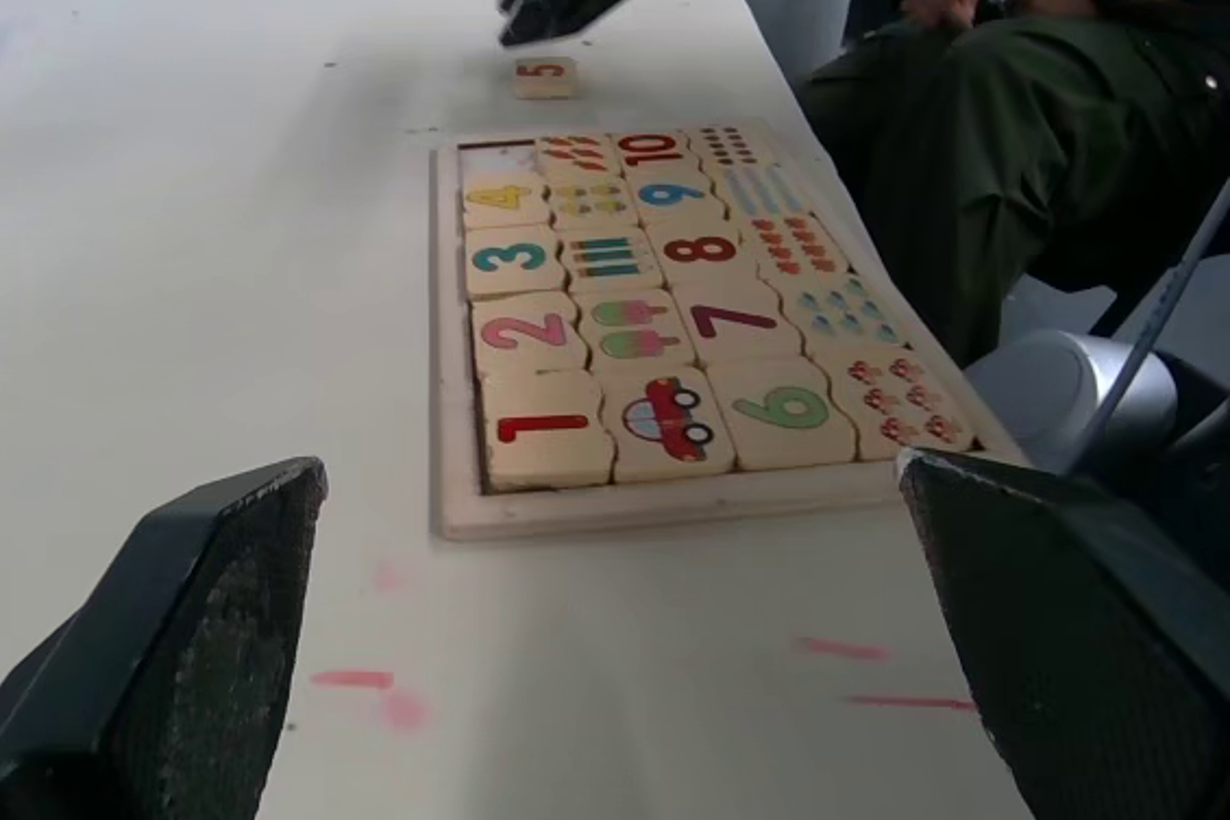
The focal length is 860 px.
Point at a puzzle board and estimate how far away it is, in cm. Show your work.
Location: (671, 344)
Edges: (438, 340), (907, 306)
Apparent size = √((907 - 438)² + (340 - 306)²) = 470 px
Actual size ≈ 12.9 cm
Distance from the camera = focal length × actual size / apparent size = 860 × 12.9 / 470 = 23.6 cm
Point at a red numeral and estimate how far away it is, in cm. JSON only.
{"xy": [525, 425], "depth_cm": 19.9}
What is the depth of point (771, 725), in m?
0.15
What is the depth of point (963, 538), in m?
0.09
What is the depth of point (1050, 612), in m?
0.07
